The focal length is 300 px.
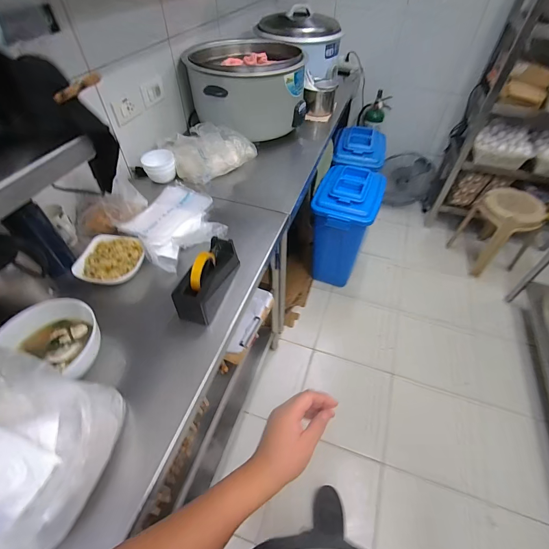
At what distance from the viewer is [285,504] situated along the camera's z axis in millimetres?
1178

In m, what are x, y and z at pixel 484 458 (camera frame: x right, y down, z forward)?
(0.918, 0.802, 1.287)

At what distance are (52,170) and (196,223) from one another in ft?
1.550

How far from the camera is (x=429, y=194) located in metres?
2.295

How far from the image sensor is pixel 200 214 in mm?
932

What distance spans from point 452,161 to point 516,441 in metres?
1.731

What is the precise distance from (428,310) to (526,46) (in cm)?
135.9

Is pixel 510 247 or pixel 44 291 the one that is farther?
pixel 510 247

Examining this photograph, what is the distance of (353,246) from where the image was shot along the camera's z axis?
63.62 inches

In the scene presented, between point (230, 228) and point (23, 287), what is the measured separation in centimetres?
60.6

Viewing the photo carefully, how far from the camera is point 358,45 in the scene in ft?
5.883

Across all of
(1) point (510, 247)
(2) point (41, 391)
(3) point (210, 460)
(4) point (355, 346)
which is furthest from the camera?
(1) point (510, 247)

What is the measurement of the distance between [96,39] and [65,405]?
932 mm

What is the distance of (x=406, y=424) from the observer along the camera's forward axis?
4.528ft

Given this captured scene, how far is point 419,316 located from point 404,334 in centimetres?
18.2

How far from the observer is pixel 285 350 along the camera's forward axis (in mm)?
1590

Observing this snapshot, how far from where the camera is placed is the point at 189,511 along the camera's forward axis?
0.326 meters

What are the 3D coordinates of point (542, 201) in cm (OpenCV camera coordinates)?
(161.1, -43.6, 176.8)

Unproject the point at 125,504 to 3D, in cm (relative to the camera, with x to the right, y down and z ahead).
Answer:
(-27.2, 42.1, 56.0)

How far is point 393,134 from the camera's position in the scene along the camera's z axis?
2.087 meters

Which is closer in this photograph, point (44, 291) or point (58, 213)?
point (44, 291)

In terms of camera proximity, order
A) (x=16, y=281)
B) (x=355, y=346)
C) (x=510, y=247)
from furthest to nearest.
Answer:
(x=510, y=247)
(x=355, y=346)
(x=16, y=281)

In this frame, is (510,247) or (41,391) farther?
(510,247)
